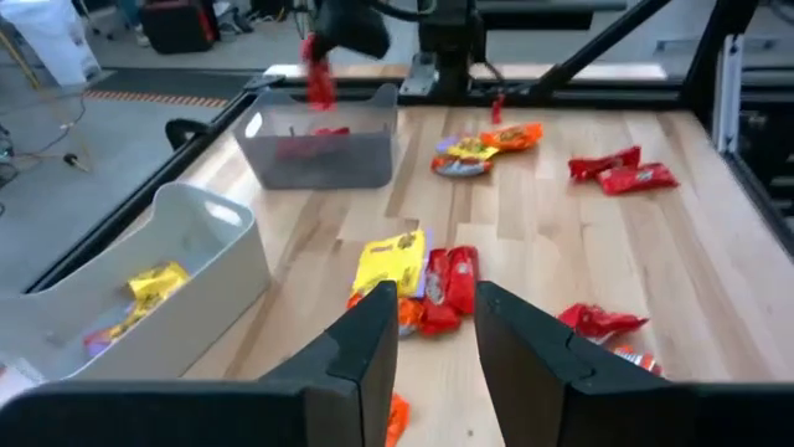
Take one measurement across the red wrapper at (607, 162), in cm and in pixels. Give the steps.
True size ≈ 8.6 cm
Edges: (570, 171), (639, 156)
Size in pixels = sqrt((639 - 570)^2 + (171 - 156)^2) = 71 px
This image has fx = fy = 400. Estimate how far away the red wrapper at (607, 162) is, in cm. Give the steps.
Depth = focal length * true size / size in pixels = 400 * 8.6 / 71 = 48.5 cm
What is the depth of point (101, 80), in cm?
338.5
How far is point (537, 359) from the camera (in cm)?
6.8
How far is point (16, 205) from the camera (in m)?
2.13
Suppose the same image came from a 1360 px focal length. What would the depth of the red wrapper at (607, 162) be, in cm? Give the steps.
Depth = focal length * true size / size in pixels = 1360 * 8.6 / 71 = 164.7 cm
